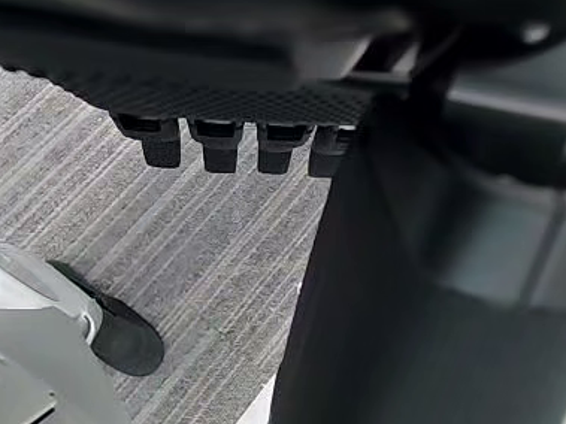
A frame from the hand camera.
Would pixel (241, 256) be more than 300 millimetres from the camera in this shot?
Yes

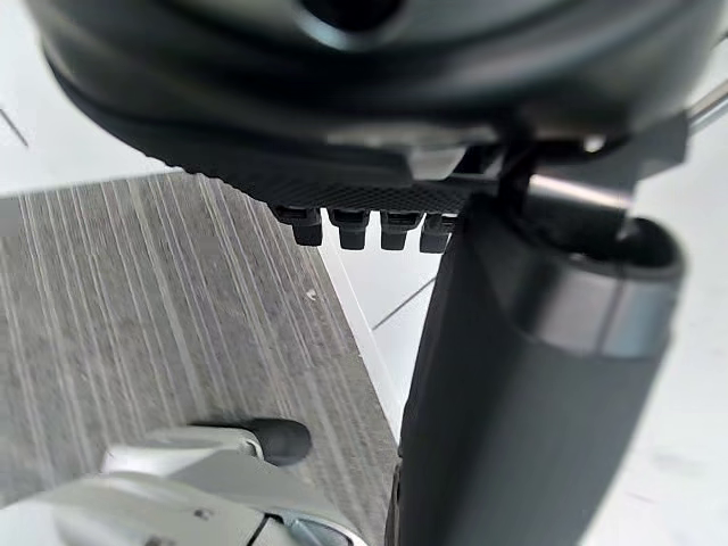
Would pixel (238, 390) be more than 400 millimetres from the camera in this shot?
Yes

